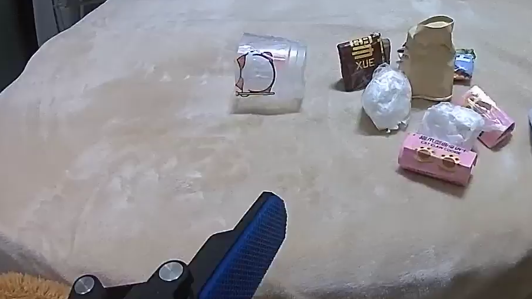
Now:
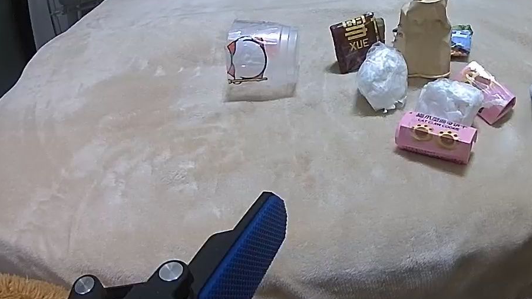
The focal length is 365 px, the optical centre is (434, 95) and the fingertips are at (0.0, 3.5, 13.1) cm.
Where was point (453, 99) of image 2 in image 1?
[455, 123]
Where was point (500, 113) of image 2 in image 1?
[499, 137]
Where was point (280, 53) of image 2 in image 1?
[288, 69]
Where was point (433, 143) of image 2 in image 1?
[435, 165]
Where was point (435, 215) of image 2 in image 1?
[434, 234]
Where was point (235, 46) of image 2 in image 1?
[245, 59]
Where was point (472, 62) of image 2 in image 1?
[474, 86]
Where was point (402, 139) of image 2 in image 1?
[405, 160]
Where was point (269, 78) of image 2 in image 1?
[276, 93]
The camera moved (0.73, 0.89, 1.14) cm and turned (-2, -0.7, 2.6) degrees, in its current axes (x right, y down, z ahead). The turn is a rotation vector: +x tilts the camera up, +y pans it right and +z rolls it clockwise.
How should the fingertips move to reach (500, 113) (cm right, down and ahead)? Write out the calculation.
Same point in image 1: (499, 137)
Lens distortion: small
Without the rotation = (499, 137) rotated by (2, 0.7, -2.6) degrees = (505, 121)
Parallax in y = 121 − 113 = 8 px, too small to triangulate
Depth ≈ 35.2 cm
Right of the camera = (x − centre x) × depth ÷ focal length = (500 − 434) × 35.2 ÷ 365 = 6.4 cm
Down from the camera = (y − centre y) × depth ÷ focal length = (113 − 95) × 35.2 ÷ 365 = 1.7 cm
Offset = (right, down, depth) − fingertips = (6.4, 1.7, 35.2) − (0.0, 3.5, 13.1) = (6.4, -1.8, 22.1) cm
Would the fingertips close on that exact spot? no
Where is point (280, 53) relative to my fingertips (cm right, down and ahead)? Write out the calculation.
Same point in image 1: (288, 69)
Lens distortion: too large to triangulate
Depth ≈ 32.4 cm
Right of the camera ≈ -14.7 cm
Down from the camera ≈ -4.0 cm
Offset = (right, down, depth) − fingertips = (-14.7, -4.0, 32.4) − (0.0, 3.5, 13.1) = (-14.7, -7.5, 19.3) cm
Would the fingertips close on that exact spot? no
